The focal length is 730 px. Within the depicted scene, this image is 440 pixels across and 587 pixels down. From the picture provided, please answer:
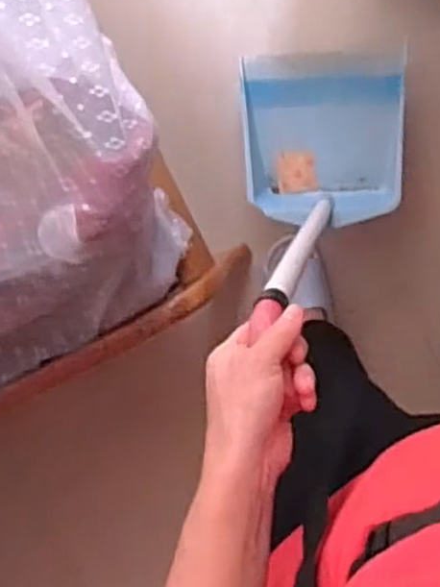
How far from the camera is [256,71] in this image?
1.117 meters

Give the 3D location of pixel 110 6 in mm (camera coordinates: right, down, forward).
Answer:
(-192, -499, 1235)

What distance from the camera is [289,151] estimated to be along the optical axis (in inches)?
45.40

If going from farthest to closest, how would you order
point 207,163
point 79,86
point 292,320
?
1. point 207,163
2. point 79,86
3. point 292,320

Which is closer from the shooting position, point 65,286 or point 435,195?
point 65,286

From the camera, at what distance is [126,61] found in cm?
125.3

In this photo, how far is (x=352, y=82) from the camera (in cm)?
109.7

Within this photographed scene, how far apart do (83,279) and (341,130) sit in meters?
0.496

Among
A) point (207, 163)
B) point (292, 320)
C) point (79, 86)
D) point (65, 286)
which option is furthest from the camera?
point (207, 163)

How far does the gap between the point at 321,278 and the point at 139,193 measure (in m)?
0.525

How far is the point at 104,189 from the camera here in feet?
2.504

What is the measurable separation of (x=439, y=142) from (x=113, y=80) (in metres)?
0.652

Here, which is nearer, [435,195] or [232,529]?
[232,529]

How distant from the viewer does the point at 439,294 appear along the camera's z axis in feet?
4.172

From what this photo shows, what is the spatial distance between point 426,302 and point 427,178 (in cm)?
21.9

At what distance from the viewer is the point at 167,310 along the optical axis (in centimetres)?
97.4

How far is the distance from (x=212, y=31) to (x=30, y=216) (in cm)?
58.4

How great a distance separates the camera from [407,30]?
116.4 centimetres

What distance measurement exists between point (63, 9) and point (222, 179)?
514 mm

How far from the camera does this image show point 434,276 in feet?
4.174

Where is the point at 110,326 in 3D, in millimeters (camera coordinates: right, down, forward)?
(-137, 37, 962)

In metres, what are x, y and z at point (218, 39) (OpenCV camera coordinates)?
(-0.005, -0.434, 1.210)
